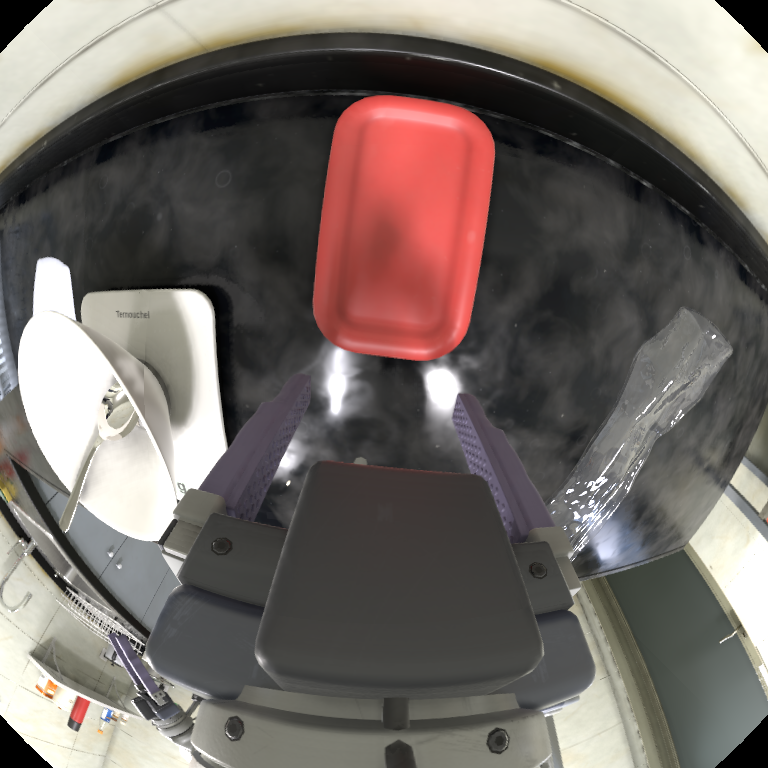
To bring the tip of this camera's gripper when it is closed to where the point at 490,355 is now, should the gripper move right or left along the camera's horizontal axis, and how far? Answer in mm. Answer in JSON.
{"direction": "right", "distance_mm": 79}

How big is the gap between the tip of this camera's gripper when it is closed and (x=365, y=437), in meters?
0.09

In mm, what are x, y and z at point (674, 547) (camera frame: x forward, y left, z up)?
(361, -606, -341)

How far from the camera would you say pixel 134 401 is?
0.12 meters

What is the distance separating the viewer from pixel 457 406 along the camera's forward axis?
163 millimetres

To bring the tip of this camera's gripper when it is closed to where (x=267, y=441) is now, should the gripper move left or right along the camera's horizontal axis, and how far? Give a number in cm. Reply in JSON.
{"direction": "left", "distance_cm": 4.2}

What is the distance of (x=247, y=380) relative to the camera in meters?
0.23

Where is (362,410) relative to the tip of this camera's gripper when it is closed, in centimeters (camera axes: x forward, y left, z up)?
(6.7, 1.6, -1.3)

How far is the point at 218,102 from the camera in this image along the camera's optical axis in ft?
0.45

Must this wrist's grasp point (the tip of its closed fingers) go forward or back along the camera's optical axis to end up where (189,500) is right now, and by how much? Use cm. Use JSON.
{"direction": "back", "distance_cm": 10.2}

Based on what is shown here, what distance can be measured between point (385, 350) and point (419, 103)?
0.16 metres

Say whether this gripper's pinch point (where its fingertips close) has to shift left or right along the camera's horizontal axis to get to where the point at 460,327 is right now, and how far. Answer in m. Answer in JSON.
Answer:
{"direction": "right", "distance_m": 0.048}

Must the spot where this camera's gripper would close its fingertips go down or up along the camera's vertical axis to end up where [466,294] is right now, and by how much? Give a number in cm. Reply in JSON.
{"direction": "up", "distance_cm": 6.1}

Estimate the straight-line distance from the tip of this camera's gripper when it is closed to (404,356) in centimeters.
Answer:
3.5

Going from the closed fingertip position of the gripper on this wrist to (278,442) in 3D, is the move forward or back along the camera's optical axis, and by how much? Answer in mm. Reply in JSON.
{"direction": "back", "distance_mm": 58}

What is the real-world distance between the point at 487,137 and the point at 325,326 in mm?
157

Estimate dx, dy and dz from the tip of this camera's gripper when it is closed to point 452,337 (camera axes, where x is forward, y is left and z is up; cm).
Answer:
(1.6, -4.3, 3.6)

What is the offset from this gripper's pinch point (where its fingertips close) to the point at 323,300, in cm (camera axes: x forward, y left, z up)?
(0.8, 3.6, 5.8)

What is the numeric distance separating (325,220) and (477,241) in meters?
0.09

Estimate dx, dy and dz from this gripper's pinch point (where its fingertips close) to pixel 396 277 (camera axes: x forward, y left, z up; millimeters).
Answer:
(6, -8, 71)
